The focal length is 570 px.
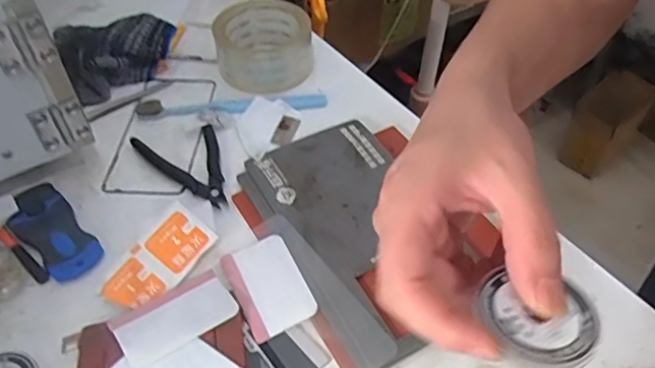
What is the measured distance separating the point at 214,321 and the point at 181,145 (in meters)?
0.192

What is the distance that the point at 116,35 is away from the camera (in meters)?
0.585

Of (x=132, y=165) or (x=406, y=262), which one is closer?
(x=406, y=262)

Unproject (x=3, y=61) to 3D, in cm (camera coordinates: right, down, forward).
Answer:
(-23.3, -8.8, 42.3)

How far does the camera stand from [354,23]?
34.56 inches

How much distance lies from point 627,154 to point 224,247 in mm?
1259

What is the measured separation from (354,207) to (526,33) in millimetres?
206

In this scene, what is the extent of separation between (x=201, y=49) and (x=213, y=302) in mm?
321

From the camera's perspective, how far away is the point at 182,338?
1.288 ft

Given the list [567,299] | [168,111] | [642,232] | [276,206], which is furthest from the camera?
[642,232]

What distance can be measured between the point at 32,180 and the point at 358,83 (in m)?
0.312

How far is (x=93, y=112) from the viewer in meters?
0.564

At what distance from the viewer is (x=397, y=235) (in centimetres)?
23.1

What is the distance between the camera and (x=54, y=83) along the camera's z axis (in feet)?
1.482

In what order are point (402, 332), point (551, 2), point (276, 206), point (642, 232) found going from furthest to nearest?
point (642, 232) > point (276, 206) > point (402, 332) > point (551, 2)

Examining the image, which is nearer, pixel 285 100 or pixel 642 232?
pixel 285 100

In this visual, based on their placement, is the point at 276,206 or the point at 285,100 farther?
the point at 285,100

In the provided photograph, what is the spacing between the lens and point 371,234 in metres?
0.459

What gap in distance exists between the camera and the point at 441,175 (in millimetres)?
240

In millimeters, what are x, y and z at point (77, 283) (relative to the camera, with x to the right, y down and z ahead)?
(-187, 75, 439)

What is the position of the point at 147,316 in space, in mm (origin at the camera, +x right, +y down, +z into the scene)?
(-126, 94, 410)

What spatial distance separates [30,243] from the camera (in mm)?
458

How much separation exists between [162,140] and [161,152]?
1.2 cm
